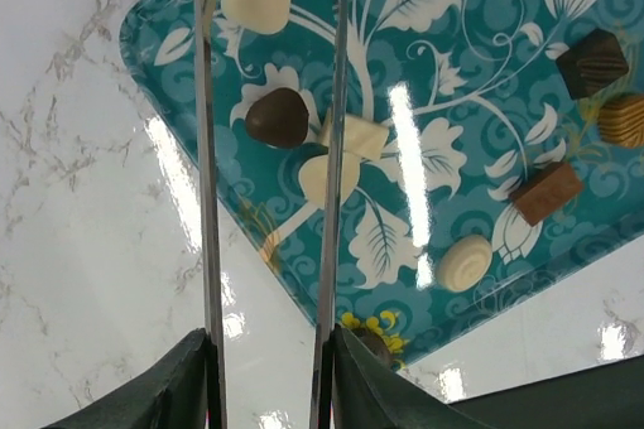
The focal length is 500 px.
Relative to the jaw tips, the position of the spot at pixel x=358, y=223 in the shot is higher.
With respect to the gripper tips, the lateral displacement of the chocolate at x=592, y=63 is 17.1 cm right.
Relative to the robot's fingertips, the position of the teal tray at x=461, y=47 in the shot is higher.
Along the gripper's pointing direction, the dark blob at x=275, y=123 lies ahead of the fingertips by 14.9 cm.
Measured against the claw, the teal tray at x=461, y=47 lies right.
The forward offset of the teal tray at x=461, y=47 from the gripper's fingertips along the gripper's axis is 18.6 cm.
